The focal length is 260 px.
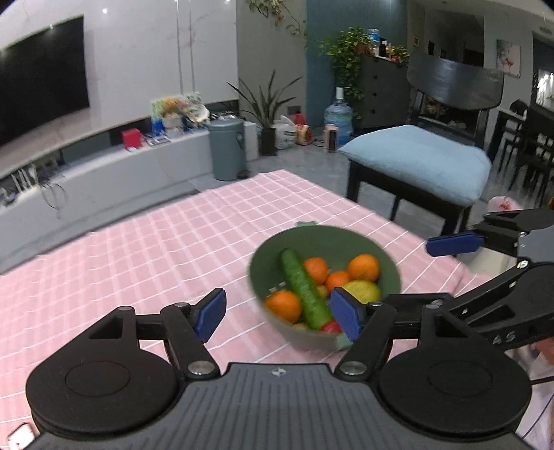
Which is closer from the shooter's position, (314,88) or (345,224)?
(345,224)

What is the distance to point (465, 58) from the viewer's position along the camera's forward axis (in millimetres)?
3103

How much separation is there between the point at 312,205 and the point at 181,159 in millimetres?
1254

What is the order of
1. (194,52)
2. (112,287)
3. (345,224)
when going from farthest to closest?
(194,52), (345,224), (112,287)

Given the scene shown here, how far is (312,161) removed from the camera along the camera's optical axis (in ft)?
6.135

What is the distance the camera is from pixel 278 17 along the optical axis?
63.08 inches

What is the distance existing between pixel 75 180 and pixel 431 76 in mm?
1815

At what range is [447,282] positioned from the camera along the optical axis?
1.211ft

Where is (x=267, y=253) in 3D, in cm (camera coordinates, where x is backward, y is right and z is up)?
(-34.5, -1.8, -2.9)

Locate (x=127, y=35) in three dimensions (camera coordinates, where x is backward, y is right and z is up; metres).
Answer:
(-1.067, -0.983, 1.259)

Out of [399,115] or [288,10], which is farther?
[399,115]

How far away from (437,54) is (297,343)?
465.6 cm

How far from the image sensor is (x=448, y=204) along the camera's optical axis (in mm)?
546

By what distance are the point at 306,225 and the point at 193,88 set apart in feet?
5.568

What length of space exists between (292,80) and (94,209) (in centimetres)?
183.7

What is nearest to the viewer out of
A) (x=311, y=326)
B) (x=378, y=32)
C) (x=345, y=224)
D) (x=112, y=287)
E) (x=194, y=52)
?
(x=311, y=326)

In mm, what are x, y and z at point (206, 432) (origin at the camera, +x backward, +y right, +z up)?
(-35, -14, -37)

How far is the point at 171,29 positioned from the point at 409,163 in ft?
5.673

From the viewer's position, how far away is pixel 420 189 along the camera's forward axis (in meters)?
0.596

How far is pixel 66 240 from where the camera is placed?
1130 mm

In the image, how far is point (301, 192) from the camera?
24.76 inches

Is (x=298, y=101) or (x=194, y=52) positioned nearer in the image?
(x=194, y=52)

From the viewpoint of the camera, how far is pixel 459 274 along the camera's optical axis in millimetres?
383
